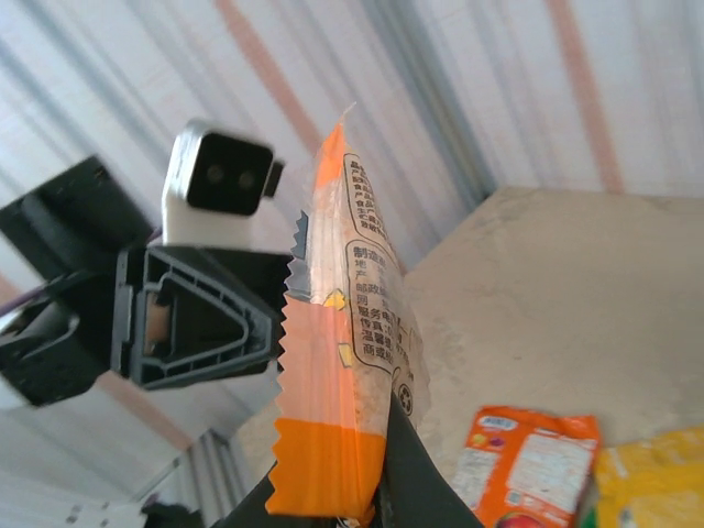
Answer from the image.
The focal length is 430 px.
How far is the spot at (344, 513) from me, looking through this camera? 6.2 centimetres.
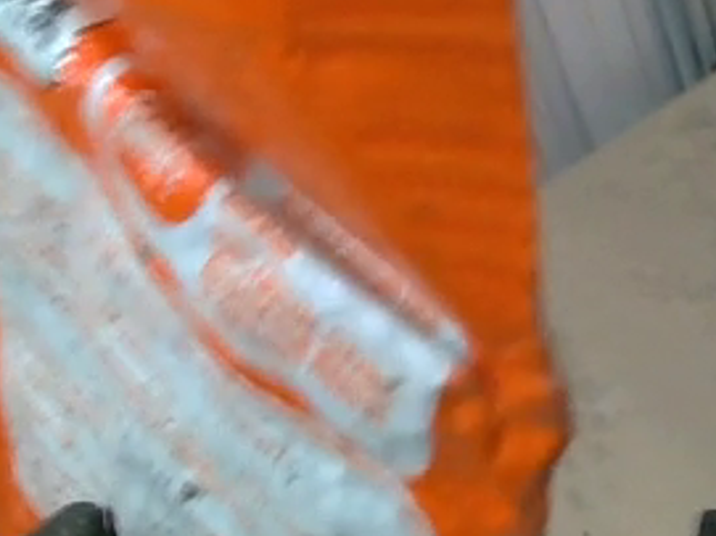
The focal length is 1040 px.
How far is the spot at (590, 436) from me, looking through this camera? 55.7 centimetres.
